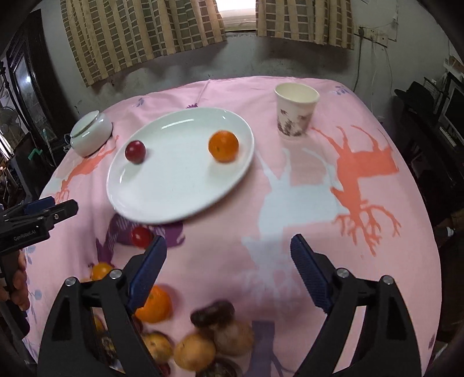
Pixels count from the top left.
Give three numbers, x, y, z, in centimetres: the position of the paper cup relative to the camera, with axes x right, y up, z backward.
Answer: (9.4, 11.1, -24.1)
